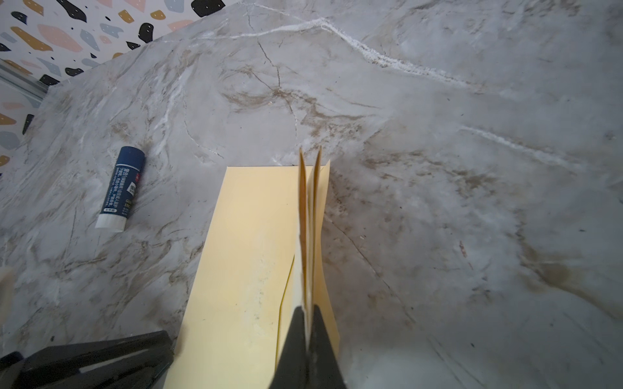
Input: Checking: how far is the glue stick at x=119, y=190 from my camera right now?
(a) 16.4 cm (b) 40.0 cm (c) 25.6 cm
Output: c
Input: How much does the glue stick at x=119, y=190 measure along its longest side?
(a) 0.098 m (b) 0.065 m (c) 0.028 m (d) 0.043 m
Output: a
